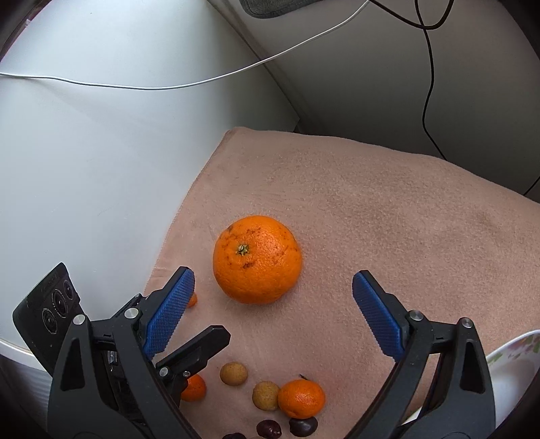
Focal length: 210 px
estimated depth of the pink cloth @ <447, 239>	4.4 inches
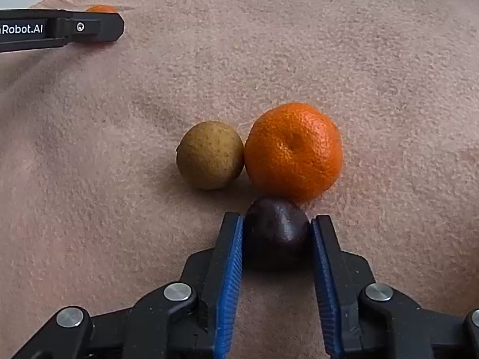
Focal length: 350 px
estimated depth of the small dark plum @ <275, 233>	4.4 inches
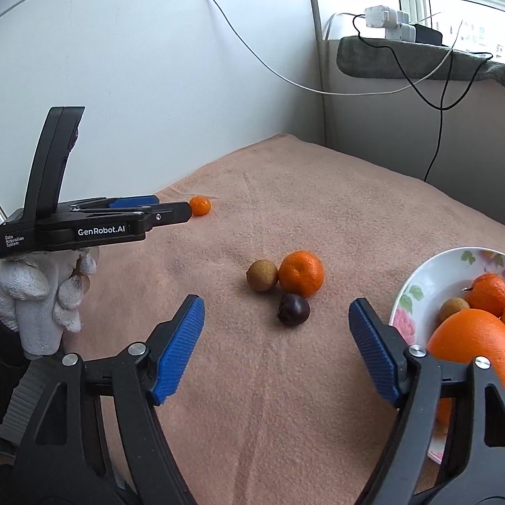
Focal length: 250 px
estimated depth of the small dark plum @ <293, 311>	6.8 inches
